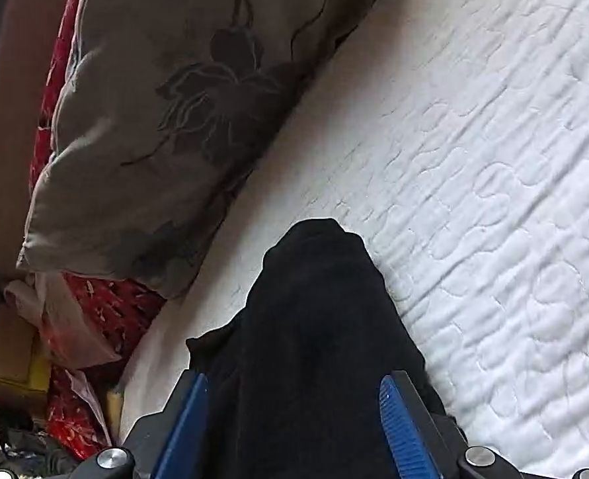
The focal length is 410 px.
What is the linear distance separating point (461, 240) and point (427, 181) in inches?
1.77

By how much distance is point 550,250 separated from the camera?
0.489ft

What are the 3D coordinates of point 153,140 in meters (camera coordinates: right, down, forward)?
(-0.147, -0.106, 0.401)

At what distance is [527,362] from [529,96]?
12.7cm

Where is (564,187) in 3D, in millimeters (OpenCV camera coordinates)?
(117, -25, 147)

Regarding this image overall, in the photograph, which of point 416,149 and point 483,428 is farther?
point 416,149

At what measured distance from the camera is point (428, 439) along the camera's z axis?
0.261ft

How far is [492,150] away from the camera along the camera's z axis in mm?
187

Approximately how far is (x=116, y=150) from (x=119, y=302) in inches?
17.61

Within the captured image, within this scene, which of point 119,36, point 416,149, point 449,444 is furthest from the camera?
point 119,36

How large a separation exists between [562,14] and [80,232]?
531mm

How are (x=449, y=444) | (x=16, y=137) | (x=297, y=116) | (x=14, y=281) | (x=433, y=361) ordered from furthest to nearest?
1. (x=14, y=281)
2. (x=16, y=137)
3. (x=297, y=116)
4. (x=433, y=361)
5. (x=449, y=444)

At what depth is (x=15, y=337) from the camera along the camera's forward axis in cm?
96.4

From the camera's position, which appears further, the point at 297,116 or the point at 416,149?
the point at 297,116

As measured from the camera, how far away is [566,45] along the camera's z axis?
5.97 inches

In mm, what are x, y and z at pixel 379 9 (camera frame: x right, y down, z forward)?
(75, -206, 316)

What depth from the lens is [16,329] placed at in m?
0.978

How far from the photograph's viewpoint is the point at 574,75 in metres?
0.147

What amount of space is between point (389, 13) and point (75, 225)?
426 mm

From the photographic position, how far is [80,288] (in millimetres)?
734

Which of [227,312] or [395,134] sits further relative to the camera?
[227,312]

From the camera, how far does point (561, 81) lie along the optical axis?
0.154 metres

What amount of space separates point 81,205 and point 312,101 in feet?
0.968
